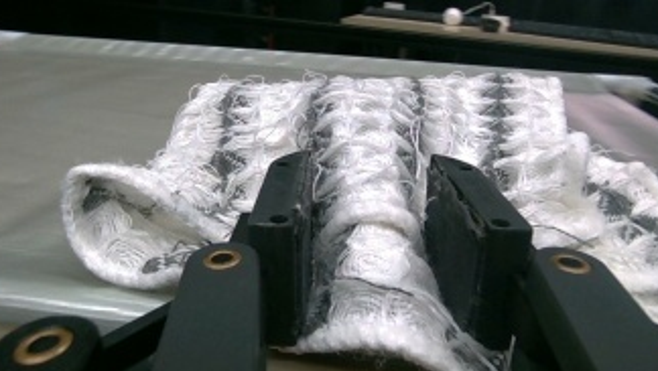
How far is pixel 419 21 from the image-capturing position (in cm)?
136.5

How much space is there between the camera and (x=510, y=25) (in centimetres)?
130.1

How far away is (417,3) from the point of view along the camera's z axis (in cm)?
158.9

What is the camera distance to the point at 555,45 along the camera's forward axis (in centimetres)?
112.7

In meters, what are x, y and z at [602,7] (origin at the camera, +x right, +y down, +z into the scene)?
(0.887, -0.580, 1.397)

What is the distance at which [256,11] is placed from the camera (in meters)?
2.011

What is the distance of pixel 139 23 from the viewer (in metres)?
1.438

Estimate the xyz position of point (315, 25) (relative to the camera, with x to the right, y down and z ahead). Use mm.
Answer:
(-36, -444, 1211)

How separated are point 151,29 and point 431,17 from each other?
916mm

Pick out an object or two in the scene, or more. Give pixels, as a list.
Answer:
- towel (392, 124)

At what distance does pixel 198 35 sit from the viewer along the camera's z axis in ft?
5.013

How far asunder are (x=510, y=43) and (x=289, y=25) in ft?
1.961

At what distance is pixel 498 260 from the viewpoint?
0.248 ft

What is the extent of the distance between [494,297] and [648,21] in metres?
1.711
